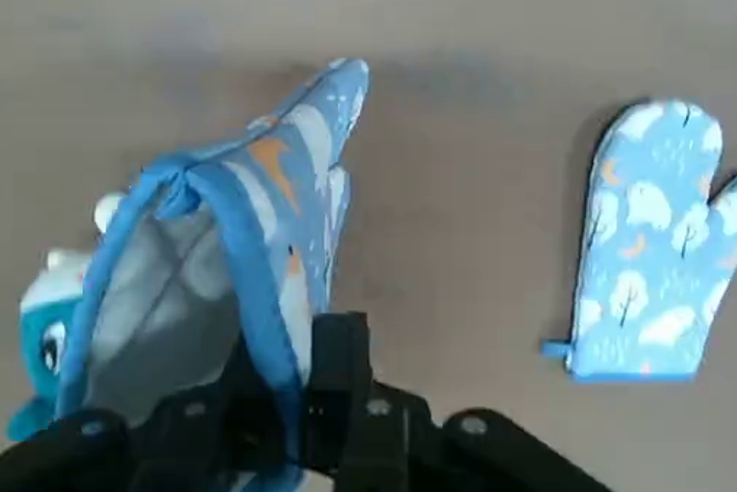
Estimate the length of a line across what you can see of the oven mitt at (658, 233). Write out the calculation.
Real span: about 25.5 cm
Opposite edges: (593, 380), (711, 117)
Apparent span = sqrt((711 - 593)^2 + (380 - 117)^2) = 288 px
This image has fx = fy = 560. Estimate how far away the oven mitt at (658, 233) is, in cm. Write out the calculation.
Depth = focal length * real span / apparent span = 560 * 25.5 / 288 = 49.6 cm
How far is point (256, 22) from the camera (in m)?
0.415
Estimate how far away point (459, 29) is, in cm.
43.1
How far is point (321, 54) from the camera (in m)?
0.427
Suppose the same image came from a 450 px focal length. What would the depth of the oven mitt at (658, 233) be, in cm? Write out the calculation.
Depth = focal length * real span / apparent span = 450 * 25.5 / 288 = 39.8 cm
